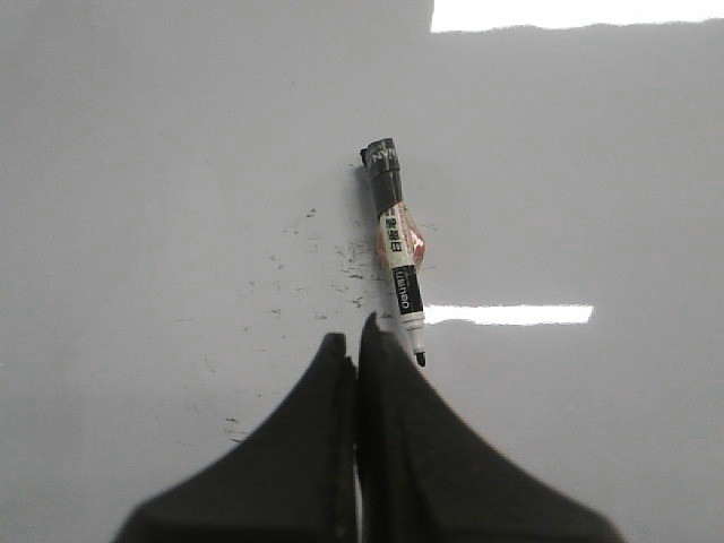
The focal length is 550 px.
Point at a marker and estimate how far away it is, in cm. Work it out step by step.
Pixel: (401, 238)
Edges: (375, 141), (423, 326)
Span in pixels = sqrt((423 - 375)^2 + (326 - 141)^2) = 191 px
True span ≈ 11.4 cm
Depth = focal length * true span / span in pixels = 550 * 11.4 / 191 = 32.8 cm
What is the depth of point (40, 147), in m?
0.361
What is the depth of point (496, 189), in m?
0.359
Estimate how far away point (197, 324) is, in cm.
34.3
